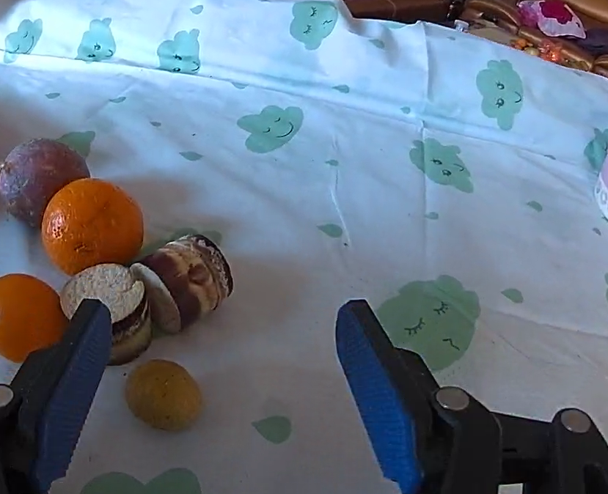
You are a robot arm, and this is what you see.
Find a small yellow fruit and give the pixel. column 162, row 394
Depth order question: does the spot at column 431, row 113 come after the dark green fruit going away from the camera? No dark green fruit visible
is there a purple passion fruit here Yes
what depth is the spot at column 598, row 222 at 289 millimeters
